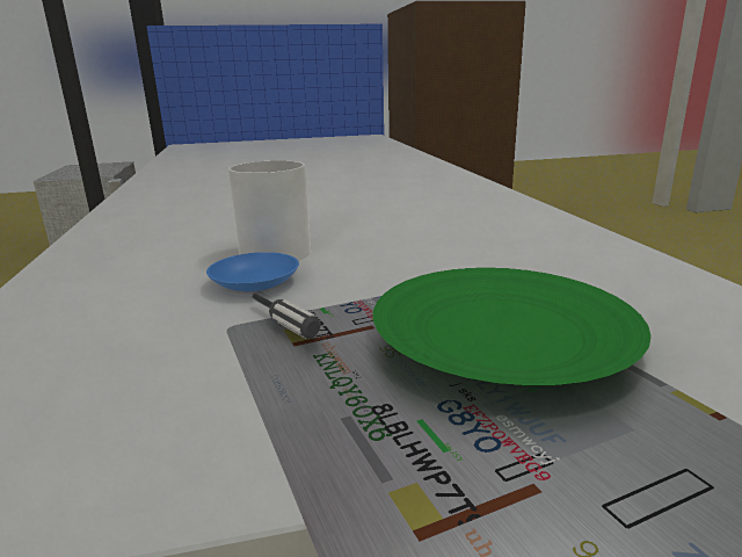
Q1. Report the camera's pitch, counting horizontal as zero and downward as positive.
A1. 21 degrees

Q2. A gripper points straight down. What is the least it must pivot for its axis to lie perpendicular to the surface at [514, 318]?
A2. 0 degrees

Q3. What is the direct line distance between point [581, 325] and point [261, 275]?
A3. 35.4 cm

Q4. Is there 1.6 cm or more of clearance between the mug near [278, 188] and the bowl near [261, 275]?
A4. No

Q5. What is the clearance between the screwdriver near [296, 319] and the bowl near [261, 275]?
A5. 1.5 cm

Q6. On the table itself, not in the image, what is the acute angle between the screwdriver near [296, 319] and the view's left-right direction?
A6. 48 degrees

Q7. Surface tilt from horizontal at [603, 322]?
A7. 22 degrees

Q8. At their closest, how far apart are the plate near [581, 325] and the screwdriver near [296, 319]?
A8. 4.9 cm

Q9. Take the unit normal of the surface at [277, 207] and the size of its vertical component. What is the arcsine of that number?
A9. 0 degrees

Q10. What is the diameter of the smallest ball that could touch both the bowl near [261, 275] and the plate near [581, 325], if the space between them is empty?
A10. 12.1 cm

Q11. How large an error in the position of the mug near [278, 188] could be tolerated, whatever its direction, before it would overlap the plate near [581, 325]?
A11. 18.6 cm

